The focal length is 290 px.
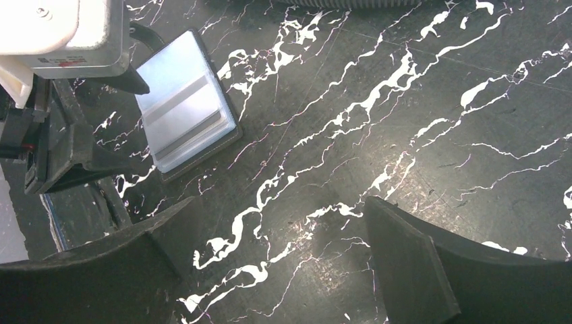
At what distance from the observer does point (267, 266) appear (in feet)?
0.872

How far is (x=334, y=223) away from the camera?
0.253 metres

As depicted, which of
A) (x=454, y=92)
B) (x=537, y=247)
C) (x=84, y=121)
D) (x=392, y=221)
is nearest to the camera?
(x=392, y=221)

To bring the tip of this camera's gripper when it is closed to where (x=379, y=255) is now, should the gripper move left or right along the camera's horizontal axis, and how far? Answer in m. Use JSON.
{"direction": "right", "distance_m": 0.041}

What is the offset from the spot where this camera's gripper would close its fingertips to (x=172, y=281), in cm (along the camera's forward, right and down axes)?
(-4.1, -4.1, 2.4)

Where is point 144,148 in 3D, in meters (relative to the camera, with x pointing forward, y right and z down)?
(0.334, -0.163, -0.019)

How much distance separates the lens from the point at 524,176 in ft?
0.706

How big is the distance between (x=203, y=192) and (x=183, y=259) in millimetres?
185

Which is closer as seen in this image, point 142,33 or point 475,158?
point 475,158

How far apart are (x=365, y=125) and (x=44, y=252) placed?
406 millimetres

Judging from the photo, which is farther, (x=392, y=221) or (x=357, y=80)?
(x=357, y=80)

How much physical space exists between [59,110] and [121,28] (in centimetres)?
34.4

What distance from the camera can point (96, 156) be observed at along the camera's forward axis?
0.199 meters

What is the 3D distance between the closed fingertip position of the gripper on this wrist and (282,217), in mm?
123

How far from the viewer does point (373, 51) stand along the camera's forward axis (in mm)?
267

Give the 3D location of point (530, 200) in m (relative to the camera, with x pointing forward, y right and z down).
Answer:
(0.212, 0.179, 0.026)

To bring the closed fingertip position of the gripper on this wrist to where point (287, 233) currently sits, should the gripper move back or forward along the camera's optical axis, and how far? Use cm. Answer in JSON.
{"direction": "forward", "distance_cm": 11.5}

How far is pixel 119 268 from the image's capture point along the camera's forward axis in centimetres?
7.5

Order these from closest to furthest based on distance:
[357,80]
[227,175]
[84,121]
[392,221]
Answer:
[392,221] < [357,80] < [227,175] < [84,121]

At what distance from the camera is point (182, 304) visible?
286mm

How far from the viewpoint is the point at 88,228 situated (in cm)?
34.6

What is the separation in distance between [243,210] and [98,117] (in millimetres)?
238

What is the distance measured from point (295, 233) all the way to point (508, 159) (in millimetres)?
178

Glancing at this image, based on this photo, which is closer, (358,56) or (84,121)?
(358,56)

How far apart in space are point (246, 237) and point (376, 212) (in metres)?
0.173

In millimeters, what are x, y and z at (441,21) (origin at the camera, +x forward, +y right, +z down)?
(253, 135, -125)

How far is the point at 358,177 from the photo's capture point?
253 mm
